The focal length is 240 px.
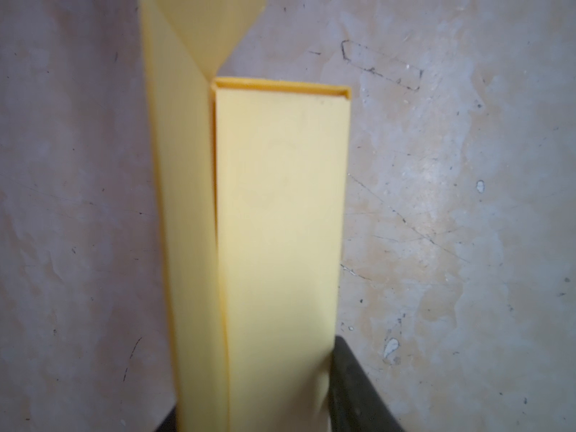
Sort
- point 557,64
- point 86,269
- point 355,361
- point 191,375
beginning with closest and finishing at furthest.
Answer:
point 191,375 → point 355,361 → point 557,64 → point 86,269

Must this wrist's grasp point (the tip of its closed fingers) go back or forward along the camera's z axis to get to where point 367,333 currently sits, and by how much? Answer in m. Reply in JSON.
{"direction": "forward", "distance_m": 0.096}

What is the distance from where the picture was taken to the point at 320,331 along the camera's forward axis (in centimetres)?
7.3

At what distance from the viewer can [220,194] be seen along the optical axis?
0.206ft

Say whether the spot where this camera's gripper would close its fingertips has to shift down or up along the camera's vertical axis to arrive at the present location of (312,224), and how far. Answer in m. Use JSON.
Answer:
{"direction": "up", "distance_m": 0.047}

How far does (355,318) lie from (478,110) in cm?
15.8

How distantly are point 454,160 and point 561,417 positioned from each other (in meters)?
0.20

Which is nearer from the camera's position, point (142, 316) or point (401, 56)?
point (401, 56)

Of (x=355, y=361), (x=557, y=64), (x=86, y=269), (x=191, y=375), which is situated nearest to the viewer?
(x=191, y=375)

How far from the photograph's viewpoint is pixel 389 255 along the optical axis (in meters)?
0.18

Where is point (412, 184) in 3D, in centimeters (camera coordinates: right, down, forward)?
(8.6, -2.0, 17.3)

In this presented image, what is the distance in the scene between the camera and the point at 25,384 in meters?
0.22

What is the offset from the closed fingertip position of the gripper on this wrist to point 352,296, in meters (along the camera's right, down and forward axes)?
(0.053, 0.007, 0.092)

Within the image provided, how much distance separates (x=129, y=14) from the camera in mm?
167

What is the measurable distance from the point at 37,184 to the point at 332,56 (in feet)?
0.82

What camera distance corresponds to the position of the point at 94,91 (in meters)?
0.18

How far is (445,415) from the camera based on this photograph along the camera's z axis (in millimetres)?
198

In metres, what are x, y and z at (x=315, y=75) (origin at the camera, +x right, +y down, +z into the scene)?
(0.018, -0.090, 0.165)

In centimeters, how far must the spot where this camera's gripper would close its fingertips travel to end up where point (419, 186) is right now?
14.0

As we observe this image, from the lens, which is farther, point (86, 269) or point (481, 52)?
point (86, 269)

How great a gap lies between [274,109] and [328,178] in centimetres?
2.3

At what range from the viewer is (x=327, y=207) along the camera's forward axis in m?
0.07

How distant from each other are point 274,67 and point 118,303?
0.714 ft

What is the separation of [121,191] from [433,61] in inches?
9.45

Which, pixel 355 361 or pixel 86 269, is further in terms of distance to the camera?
pixel 86 269

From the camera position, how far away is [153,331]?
20.4cm

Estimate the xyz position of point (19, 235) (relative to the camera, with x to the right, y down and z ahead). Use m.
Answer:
(-0.232, 0.016, 0.199)
